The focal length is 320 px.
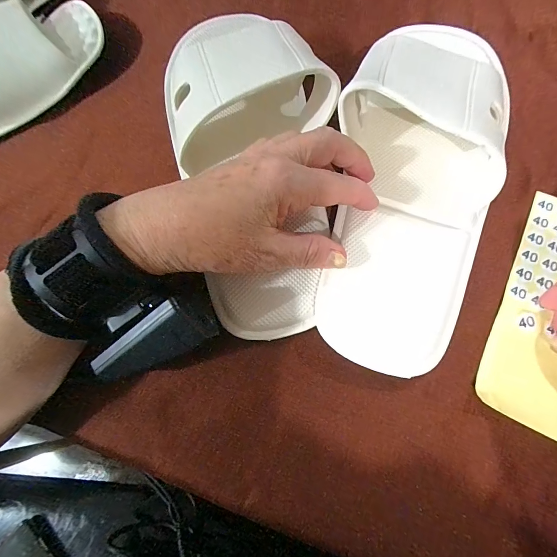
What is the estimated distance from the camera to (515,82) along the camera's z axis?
0.264 meters

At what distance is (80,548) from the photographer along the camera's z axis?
47.8cm

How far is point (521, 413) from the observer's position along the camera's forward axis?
18.4 cm

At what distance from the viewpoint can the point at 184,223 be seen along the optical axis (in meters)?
0.155

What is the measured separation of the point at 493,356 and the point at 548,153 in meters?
0.164

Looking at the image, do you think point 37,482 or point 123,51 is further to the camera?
point 37,482

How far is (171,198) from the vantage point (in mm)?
158

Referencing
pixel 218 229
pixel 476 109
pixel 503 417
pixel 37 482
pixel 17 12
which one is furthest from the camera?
pixel 37 482

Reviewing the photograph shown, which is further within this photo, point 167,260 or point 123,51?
point 123,51

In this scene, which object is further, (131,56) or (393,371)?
(131,56)

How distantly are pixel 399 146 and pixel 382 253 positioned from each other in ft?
0.281

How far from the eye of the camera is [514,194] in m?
0.227

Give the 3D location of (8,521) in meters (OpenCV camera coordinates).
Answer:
(-0.430, 0.386, 0.505)

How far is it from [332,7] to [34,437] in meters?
1.071

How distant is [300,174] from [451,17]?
0.265 metres

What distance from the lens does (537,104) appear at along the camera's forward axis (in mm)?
253

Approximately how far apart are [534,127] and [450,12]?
14.2 cm

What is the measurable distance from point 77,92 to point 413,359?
1.144ft

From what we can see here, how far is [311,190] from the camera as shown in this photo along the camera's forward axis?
0.567 feet

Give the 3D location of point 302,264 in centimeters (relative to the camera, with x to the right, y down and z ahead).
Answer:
(1.4, -0.8, 19.0)

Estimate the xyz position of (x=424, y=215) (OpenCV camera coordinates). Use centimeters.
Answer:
(10.0, -4.4, 21.9)

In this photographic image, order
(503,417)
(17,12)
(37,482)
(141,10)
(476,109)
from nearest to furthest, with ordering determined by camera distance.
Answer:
(503,417) → (476,109) → (17,12) → (141,10) → (37,482)

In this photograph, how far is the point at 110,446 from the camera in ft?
0.685
